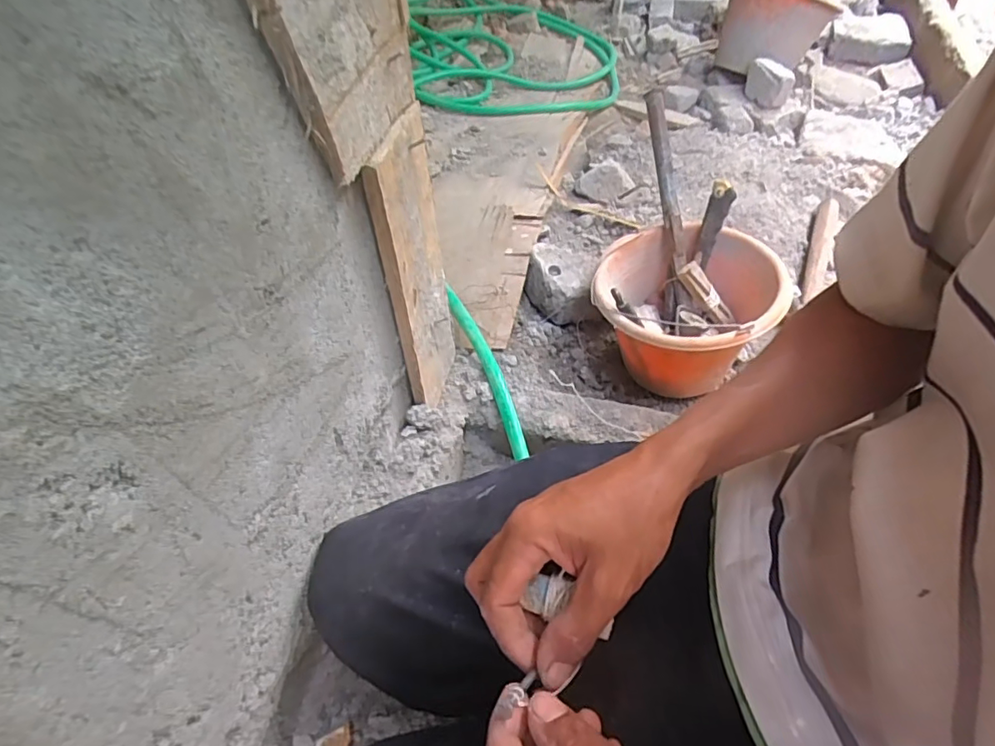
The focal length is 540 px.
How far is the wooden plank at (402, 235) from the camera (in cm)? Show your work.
Edge pixels: (392, 124), (435, 405)
True span: about 30.3 cm
Apparent span = sqrt((435 - 392)^2 + (405 - 124)^2) = 284 px
Depth = focal length * true span / apparent span = 540 * 30.3 / 284 = 57.6 cm
